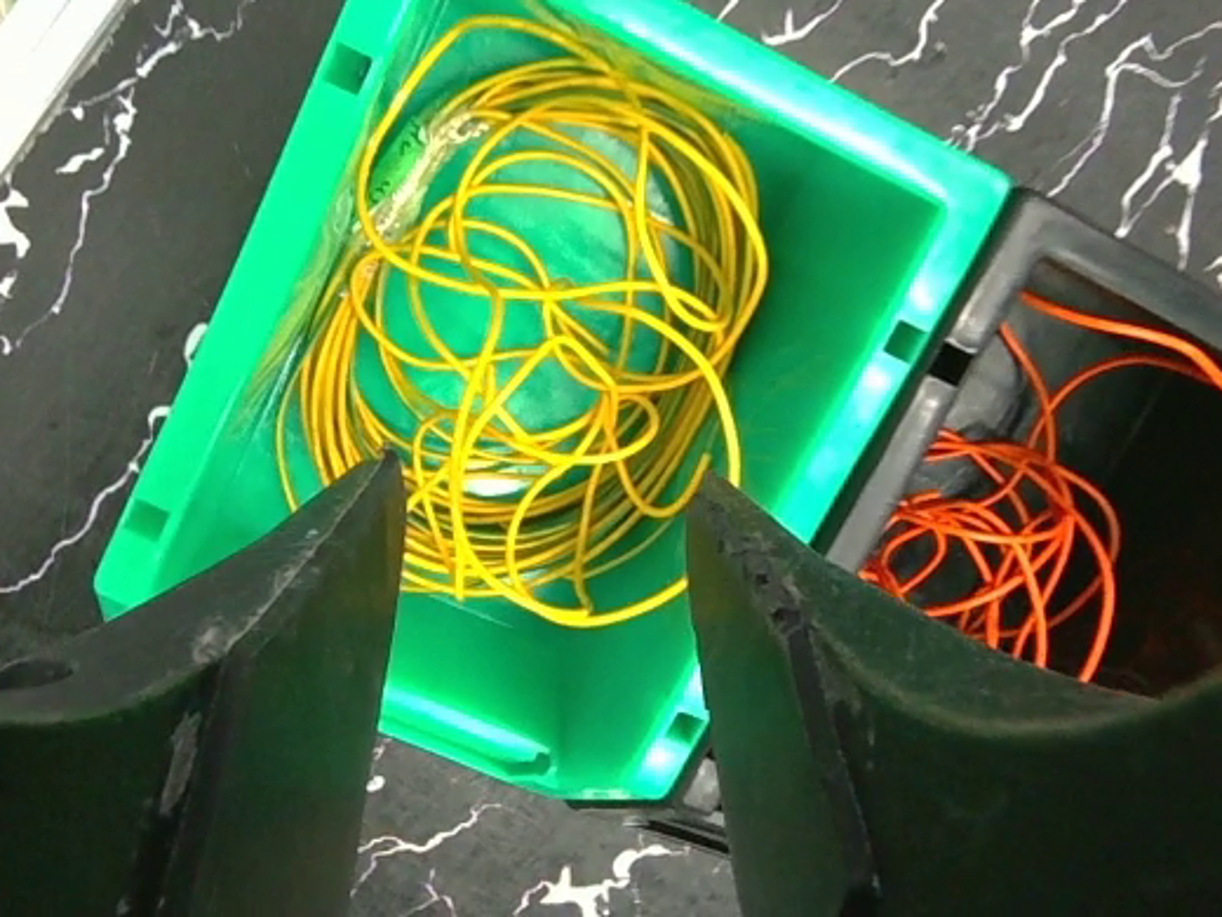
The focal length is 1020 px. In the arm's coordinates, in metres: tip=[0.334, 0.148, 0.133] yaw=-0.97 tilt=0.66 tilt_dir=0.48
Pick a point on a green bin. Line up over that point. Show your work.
Green bin: pixel (560, 706)
Spot straight below the gripper: (501, 339)
Error right in the image ≈ 0.013 m
Error up in the image ≈ -0.089 m
Image right, in the arm's axes = (cos(yaw), sin(yaw)) = (cos(-0.97), sin(-0.97)) = (0.565, -0.825)
Image up, in the arm's axes = (-sin(yaw), cos(yaw)) = (0.825, 0.565)
Move = error right * image right + error up * image up = 0.013 * (0.565, -0.825) + (-0.089) * (0.825, 0.565) = (-0.066, -0.061) m
New position = tip + move = (0.334, 0.148) + (-0.066, -0.061) = (0.268, 0.087) m
Length of the move = sqrt((-0.066)^2 + (-0.061)^2) = 0.090 m
Lined up already (within 0.02 m)? 0.090 >= 0.02, so no
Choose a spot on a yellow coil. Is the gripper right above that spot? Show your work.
Yellow coil: pixel (588, 469)
Spot straight below the gripper: (501, 339)
Error right in the image ≈ 0.022 m
Error up in the image ≈ -0.033 m
Image right, in the arm's axes = (cos(yaw), sin(yaw)) = (cos(-0.97), sin(-0.97)) = (0.565, -0.825)
Image up, in the arm's axes = (-sin(yaw), cos(yaw)) = (0.825, 0.565)
Move = error right * image right + error up * image up = 0.022 * (0.565, -0.825) + (-0.033) * (0.825, 0.565) = (-0.015, -0.037) m
New position = tip + move = (0.334, 0.148) + (-0.015, -0.037) = (0.319, 0.111) m
Length of the move = sqrt((-0.015)^2 + (-0.037)^2) = 0.040 m
Lined up (within 0.02 m)? 0.040 >= 0.02, so no
